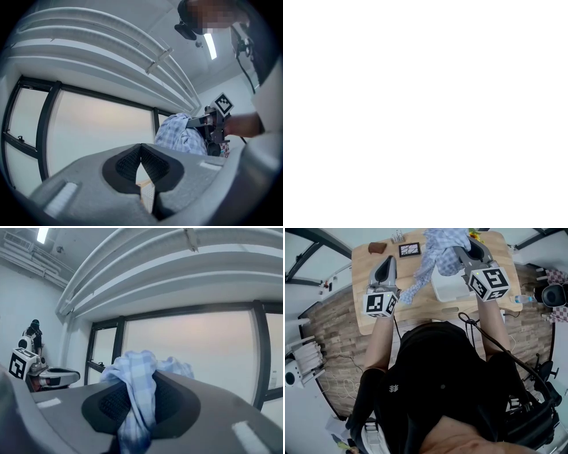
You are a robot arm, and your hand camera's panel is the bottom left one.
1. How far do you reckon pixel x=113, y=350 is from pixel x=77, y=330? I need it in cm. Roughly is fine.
115 cm
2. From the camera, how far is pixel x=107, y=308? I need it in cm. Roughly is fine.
108 cm
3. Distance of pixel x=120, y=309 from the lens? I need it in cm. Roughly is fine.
105 cm
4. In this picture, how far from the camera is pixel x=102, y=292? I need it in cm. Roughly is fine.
103 cm
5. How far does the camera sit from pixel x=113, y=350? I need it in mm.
1266 mm
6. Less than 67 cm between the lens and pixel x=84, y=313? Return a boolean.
false
